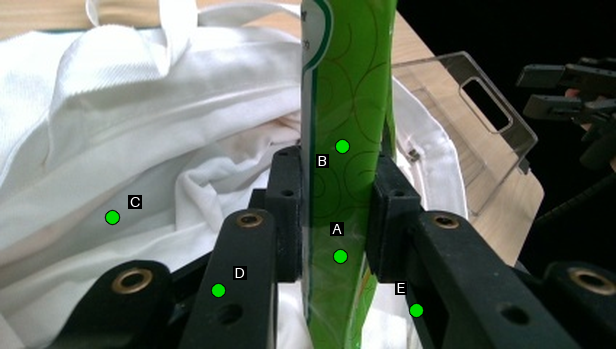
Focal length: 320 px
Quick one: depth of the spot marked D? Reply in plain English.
The depth of the spot marked D is 55 mm.

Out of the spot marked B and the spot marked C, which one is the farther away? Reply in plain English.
When the spot marked B and the spot marked C are compared by camera distance, the farther is the spot marked C.

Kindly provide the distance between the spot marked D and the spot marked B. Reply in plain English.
Measured point to point, the spot marked D and the spot marked B are 47 mm apart.

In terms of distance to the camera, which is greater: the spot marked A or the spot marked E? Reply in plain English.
From the camera's viewpoint, the farther of the spot marked A and the spot marked E is the spot marked A.

